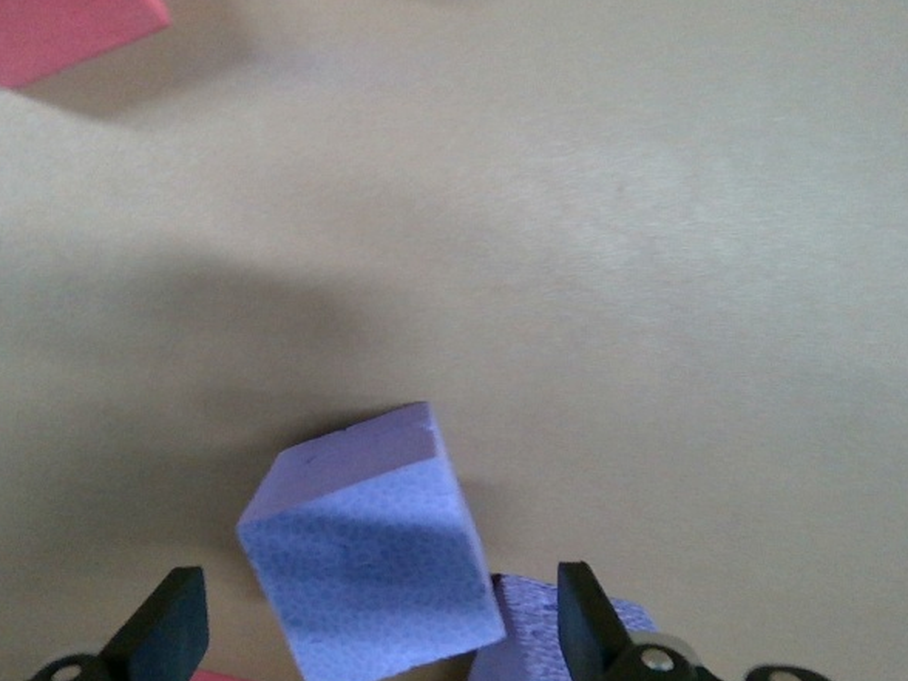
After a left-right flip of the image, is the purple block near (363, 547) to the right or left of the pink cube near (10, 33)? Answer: left
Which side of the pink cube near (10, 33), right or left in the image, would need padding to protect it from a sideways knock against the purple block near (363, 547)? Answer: right
